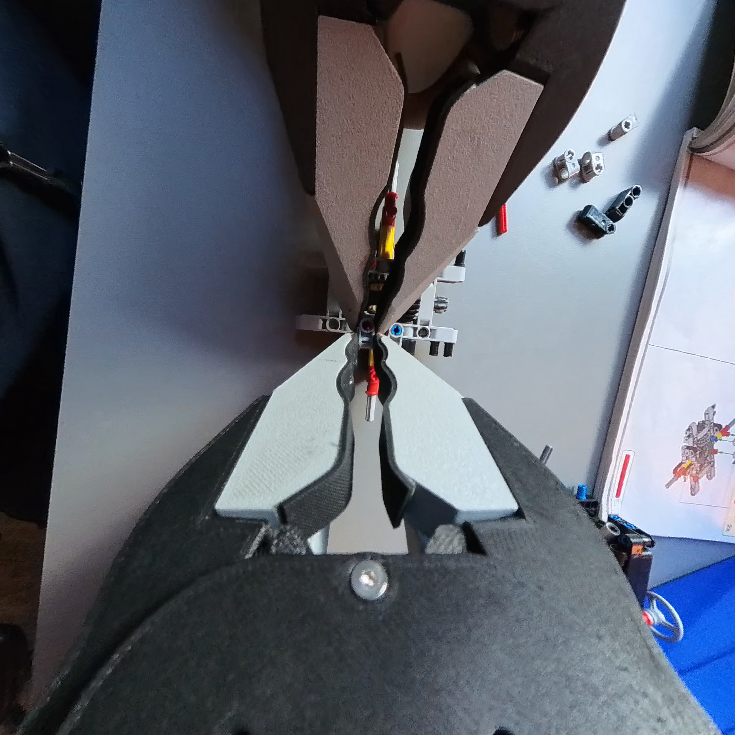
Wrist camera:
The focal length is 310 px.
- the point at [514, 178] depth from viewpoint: 10 centimetres
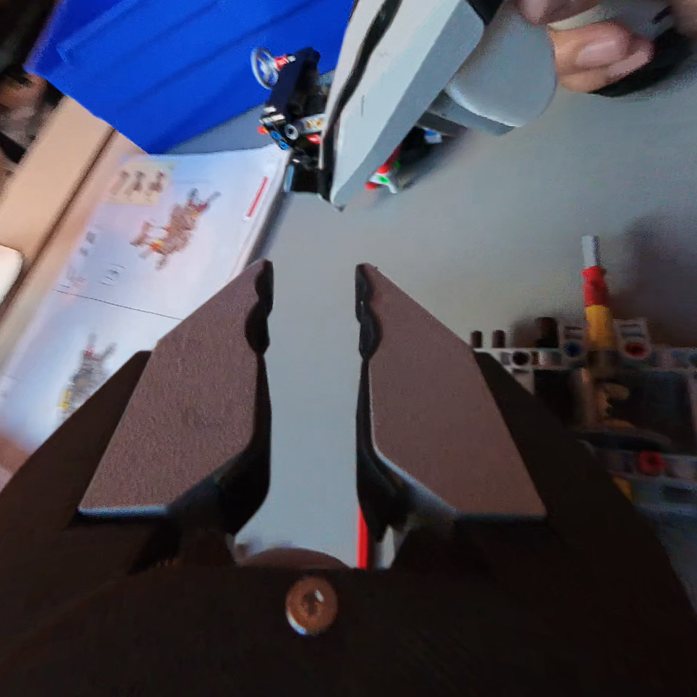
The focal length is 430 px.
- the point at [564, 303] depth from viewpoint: 17 centimetres
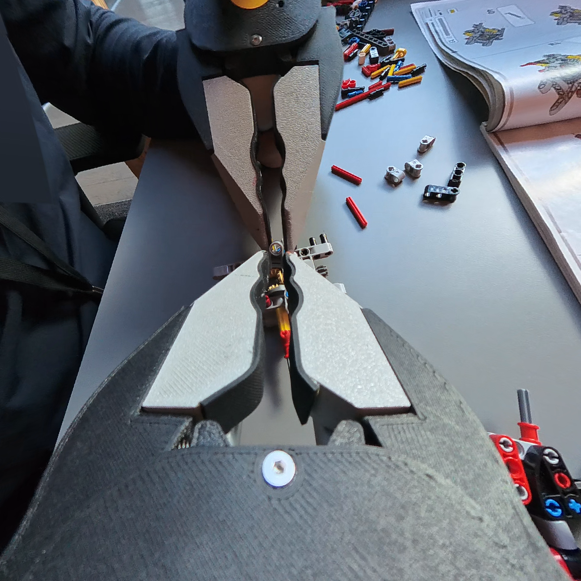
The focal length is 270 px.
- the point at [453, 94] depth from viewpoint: 27 centimetres
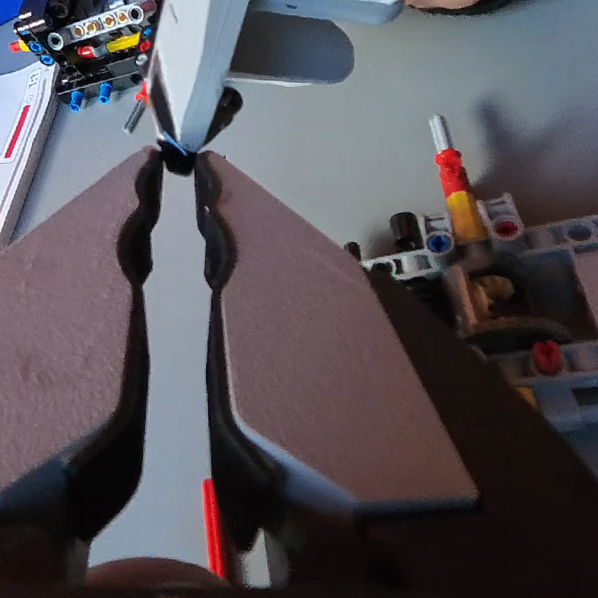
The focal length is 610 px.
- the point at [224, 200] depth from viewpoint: 11 centimetres
